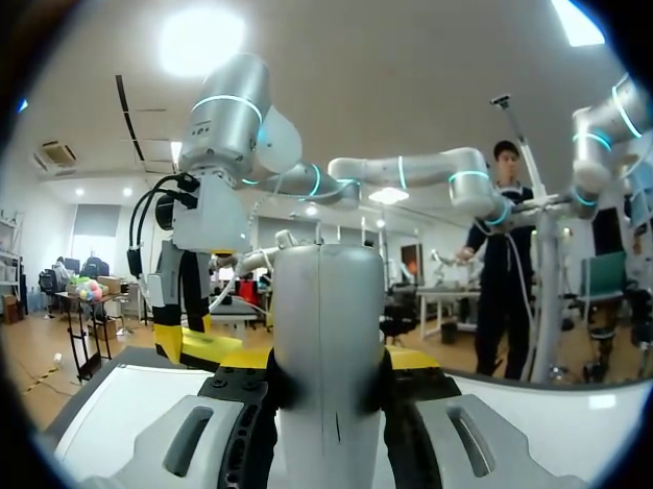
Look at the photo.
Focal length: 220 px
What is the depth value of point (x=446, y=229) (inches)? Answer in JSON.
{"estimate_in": 163.3}

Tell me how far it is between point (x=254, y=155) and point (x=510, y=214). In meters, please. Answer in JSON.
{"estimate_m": 0.874}

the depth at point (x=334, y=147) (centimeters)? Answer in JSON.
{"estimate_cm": 274.8}

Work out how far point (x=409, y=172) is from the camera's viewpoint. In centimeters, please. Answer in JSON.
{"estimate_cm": 57.2}

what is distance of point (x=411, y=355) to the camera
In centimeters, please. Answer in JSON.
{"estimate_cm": 8.5}

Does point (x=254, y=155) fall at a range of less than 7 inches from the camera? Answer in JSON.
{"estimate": false}

